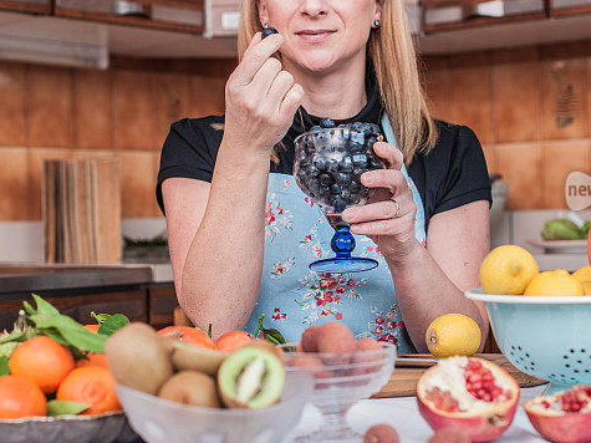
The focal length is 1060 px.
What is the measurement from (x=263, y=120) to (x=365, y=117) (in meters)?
0.49

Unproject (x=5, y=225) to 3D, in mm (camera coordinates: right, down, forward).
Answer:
(-868, 12, 3210)

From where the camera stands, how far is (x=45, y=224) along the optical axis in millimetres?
3171

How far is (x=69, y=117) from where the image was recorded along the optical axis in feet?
11.1

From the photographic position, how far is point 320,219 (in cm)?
174

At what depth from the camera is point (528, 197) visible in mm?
3356

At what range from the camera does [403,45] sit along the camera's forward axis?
5.93 feet

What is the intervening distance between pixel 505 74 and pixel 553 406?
264cm

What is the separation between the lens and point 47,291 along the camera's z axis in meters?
2.56

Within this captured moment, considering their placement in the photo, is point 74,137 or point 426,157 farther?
point 74,137

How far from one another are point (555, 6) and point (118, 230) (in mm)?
1429

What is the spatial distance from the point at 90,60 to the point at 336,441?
2560mm

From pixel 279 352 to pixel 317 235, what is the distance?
909 millimetres

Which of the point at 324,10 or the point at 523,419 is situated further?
the point at 324,10

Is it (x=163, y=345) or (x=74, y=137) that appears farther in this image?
(x=74, y=137)

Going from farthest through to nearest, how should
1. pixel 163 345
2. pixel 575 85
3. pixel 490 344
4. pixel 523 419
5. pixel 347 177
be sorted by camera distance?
1. pixel 575 85
2. pixel 490 344
3. pixel 347 177
4. pixel 523 419
5. pixel 163 345

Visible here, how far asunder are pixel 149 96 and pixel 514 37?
1.23 meters

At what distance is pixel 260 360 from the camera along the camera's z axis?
0.77m

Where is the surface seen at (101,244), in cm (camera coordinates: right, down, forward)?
(-57, 7, 316)

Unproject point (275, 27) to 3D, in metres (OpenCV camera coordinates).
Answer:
(-0.03, -0.30, 1.66)

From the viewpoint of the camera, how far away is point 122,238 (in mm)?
3365

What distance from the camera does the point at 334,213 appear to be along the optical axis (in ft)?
4.27

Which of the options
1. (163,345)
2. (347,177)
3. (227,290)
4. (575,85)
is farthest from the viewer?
(575,85)
